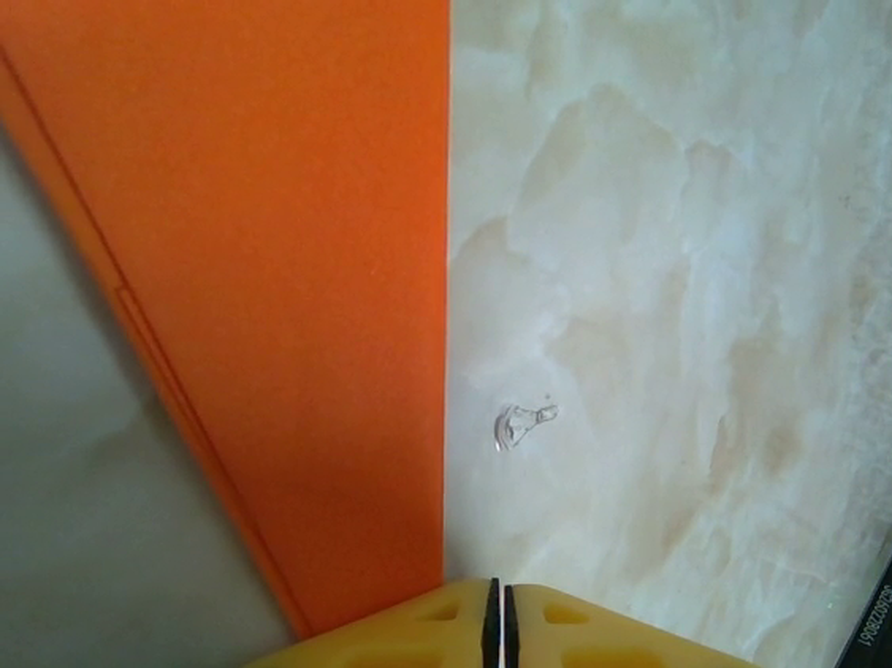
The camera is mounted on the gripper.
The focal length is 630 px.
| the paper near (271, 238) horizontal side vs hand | left |
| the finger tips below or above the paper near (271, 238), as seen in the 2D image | below |
